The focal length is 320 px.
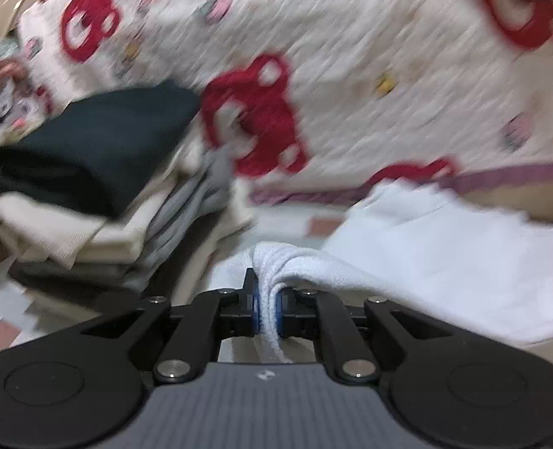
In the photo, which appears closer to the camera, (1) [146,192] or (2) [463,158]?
(1) [146,192]

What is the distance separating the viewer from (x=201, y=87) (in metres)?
0.577

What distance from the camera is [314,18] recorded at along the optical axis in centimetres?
46.6

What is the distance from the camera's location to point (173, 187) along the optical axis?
0.398 m

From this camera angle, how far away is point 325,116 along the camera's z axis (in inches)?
21.94

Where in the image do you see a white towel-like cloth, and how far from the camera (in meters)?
(451, 264), 0.435 meters

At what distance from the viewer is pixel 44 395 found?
4.3cm

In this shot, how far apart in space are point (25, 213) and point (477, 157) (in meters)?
0.728

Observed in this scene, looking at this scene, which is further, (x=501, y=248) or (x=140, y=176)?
(x=501, y=248)

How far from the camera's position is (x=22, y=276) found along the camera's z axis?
0.338m

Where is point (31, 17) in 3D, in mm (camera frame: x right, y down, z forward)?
(-733, -607, 570)

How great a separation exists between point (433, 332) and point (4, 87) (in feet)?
2.756

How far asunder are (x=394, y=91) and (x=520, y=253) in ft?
1.203

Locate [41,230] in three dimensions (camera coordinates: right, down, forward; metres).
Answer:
(-0.243, 0.011, 0.262)

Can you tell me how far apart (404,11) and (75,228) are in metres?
0.587

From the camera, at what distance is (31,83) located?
58.8 centimetres

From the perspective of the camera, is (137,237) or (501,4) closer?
(137,237)

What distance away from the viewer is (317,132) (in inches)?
22.77
